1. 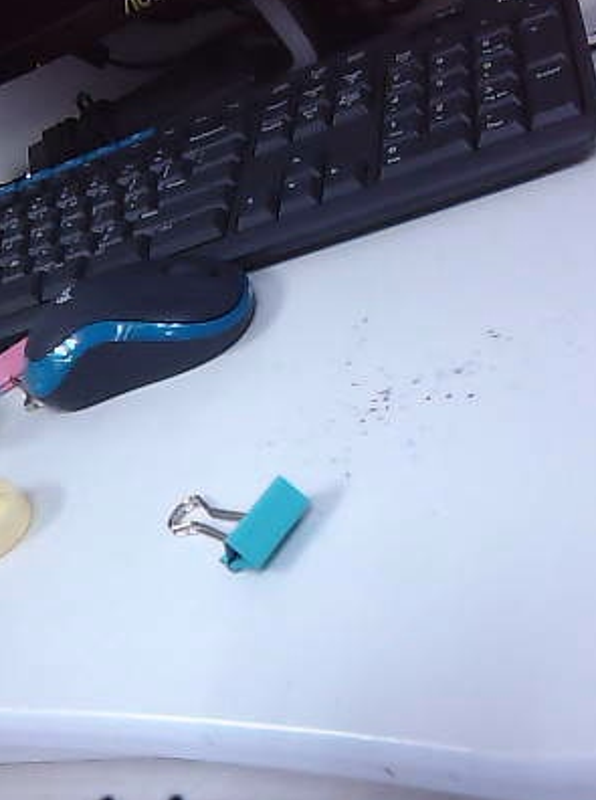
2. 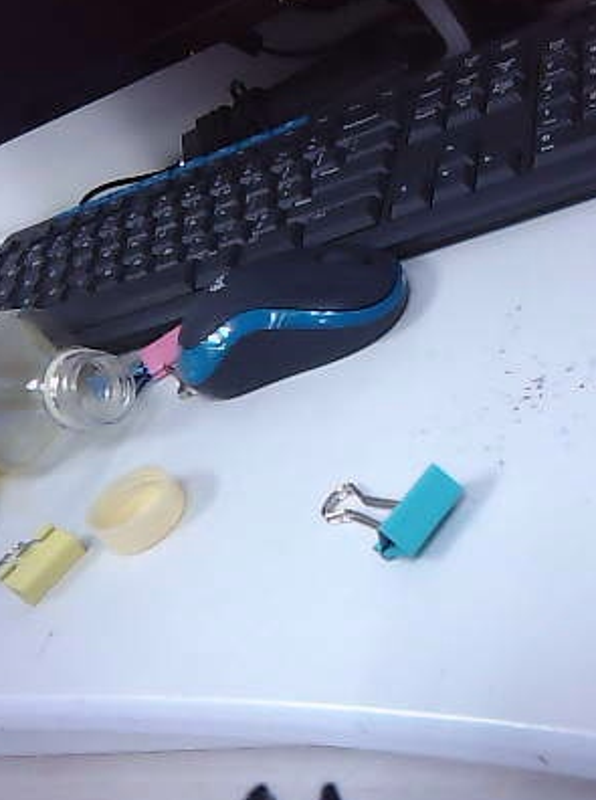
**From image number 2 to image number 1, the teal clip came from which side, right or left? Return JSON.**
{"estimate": "right"}

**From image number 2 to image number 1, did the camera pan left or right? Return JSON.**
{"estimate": "right"}

